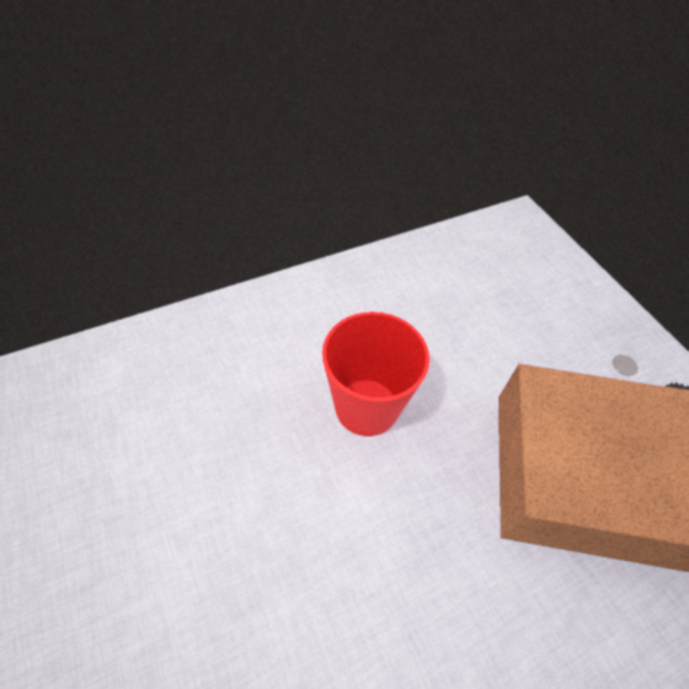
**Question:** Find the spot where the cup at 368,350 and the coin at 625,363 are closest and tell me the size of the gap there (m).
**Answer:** 0.215 m

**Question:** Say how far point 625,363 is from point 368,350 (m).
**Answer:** 0.260 m

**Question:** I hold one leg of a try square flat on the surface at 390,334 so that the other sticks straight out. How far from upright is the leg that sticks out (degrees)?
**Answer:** 82 deg

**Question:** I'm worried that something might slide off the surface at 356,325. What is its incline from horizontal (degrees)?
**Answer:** 81 deg

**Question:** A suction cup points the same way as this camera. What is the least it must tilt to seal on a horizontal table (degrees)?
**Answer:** 35 deg

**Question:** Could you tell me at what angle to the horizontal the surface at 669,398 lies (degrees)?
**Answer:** 0 deg

